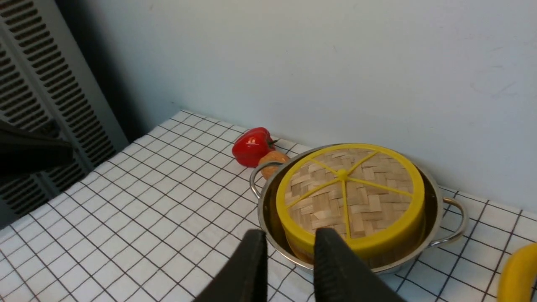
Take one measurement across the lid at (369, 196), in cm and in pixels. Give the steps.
Real size ~ 21.7 cm
Opposite edges: (278, 190), (423, 201)
Apparent size = sqrt((423 - 278)**2 + (201 - 190)**2) = 145 px
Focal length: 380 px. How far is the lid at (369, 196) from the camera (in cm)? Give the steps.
Depth = focal length * real size / apparent size = 380 * 21.7 / 145 = 56.9 cm
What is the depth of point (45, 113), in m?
1.000
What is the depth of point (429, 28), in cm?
53.1
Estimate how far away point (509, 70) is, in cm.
50.1
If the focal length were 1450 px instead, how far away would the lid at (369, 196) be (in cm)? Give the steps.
Depth = focal length * real size / apparent size = 1450 * 21.7 / 145 = 217.0 cm
